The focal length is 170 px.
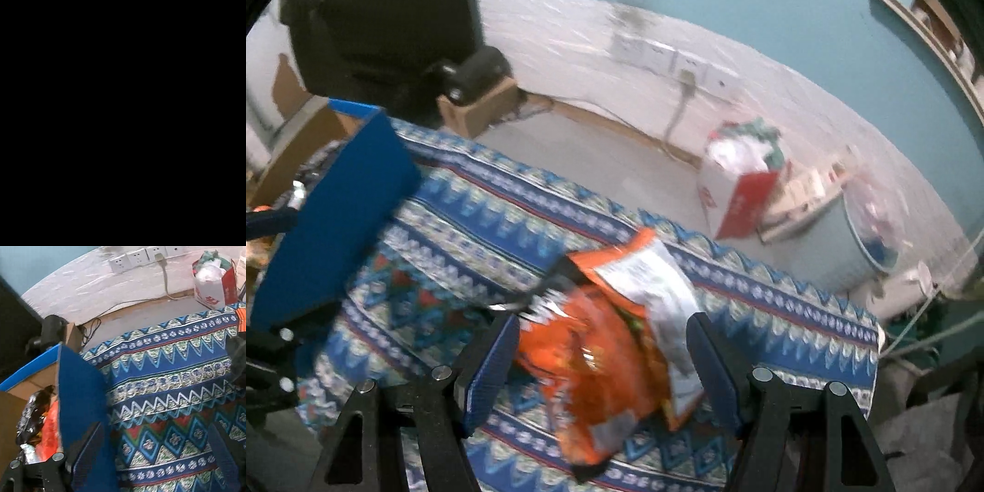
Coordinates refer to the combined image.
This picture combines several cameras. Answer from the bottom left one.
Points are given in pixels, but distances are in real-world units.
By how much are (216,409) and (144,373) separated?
0.405 ft

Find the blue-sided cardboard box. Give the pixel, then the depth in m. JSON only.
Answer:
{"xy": [75, 394], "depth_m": 0.199}

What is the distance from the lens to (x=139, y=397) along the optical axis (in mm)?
240

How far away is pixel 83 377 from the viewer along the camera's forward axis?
229 mm

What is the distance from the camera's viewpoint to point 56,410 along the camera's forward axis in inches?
8.79

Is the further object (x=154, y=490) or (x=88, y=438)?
(x=154, y=490)

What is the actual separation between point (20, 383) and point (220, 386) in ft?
1.154

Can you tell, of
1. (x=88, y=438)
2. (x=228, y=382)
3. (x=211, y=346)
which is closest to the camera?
(x=88, y=438)

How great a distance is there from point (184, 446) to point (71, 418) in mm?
149

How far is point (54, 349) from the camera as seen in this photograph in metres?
0.216

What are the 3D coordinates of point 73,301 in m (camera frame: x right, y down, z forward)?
(-0.278, -0.360, 0.822)

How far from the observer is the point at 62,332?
85.7cm

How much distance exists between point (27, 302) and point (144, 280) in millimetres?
641

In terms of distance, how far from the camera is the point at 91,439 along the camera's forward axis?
0.093 metres

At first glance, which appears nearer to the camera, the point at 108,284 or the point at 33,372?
the point at 33,372

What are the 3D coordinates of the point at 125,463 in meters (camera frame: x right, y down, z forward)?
(-0.002, 0.133, 0.208)

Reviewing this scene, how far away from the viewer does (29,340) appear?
0.780 m

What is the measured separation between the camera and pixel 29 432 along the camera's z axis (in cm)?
22.9
